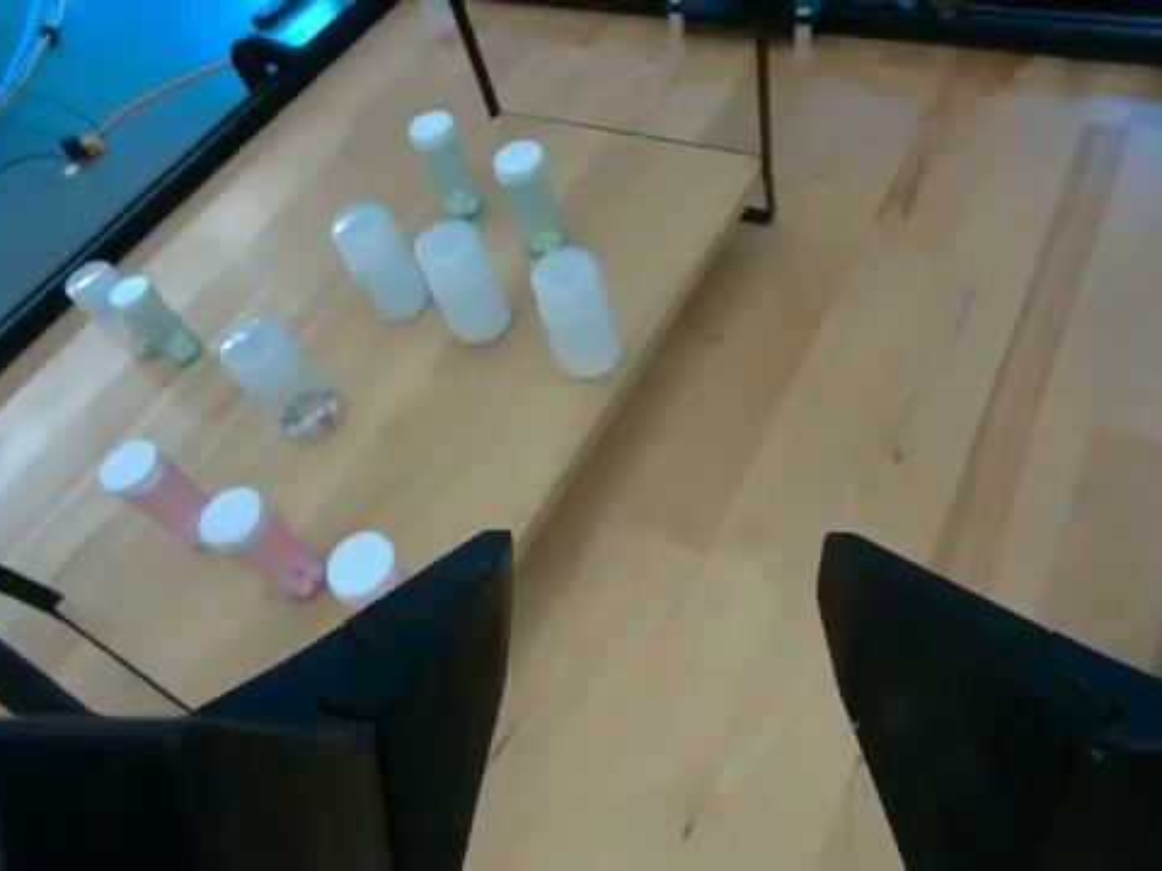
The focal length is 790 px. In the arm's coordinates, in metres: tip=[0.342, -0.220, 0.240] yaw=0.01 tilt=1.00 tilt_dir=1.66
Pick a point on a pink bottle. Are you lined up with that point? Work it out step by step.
Pink bottle: at (245, 533)
Spot straight below the gripper: (701, 868)
Gap right in the picture ≈ -0.167 m
Gap up in the picture ≈ 0.104 m
Picture right, in the arm's axes = (cos(yaw), sin(yaw)) = (cos(0.01), sin(0.01)) = (1.000, 0.010)
Picture up, in the arm's axes = (-sin(yaw), cos(yaw)) = (-0.010, 1.000)
Move = gap right × picture right + gap up × picture up = -0.167 × (1.000, 0.010) + 0.104 × (-0.010, 1.000) = (-0.168, 0.102) m
Goal = tip + move = (0.342, -0.220) + (-0.168, 0.102) = (0.174, -0.118) m
Length of the move = √((-0.168)² + 0.102²) = 0.197 m
Lined up (within 0.02 m)? 0.197 ≥ 0.02, so no
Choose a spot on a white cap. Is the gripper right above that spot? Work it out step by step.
White cap: at (359, 567)
Spot straight below the gripper: (701, 868)
Gap right in the picture ≈ -0.116 m
Gap up in the picture ≈ 0.085 m
Picture right, in the arm's axes = (cos(yaw), sin(yaw)) = (cos(0.01), sin(0.01)) = (1.000, 0.010)
Picture up, in the arm's axes = (-sin(yaw), cos(yaw)) = (-0.010, 1.000)
Move = gap right × picture right + gap up × picture up = -0.116 × (1.000, 0.010) + 0.085 × (-0.010, 1.000) = (-0.117, 0.084) m
Goal = tip + move = (0.342, -0.220) + (-0.117, 0.084) = (0.225, -0.136) m
Length of the move = √((-0.117)² + 0.084²) = 0.144 m
Lined up (within 0.02 m)? 0.144 ≥ 0.02, so no
